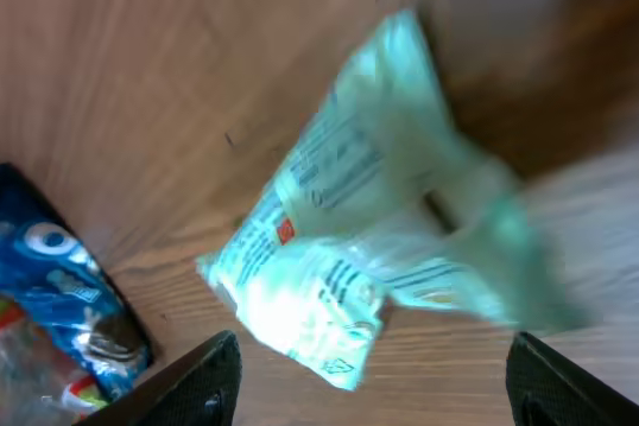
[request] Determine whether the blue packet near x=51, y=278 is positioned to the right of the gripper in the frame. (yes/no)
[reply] No
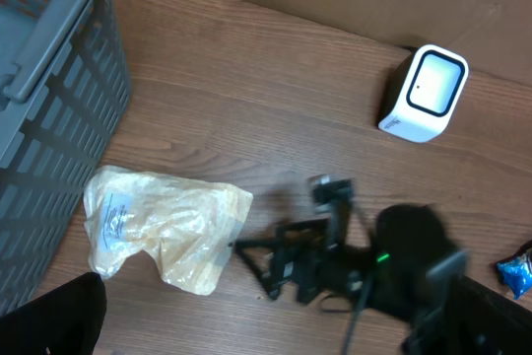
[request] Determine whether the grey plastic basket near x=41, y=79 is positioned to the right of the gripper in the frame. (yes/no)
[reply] No
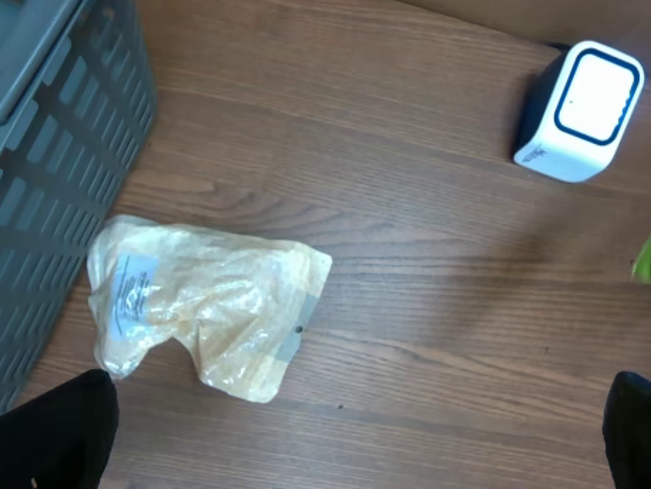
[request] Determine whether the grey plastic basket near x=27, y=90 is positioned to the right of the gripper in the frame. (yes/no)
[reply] No
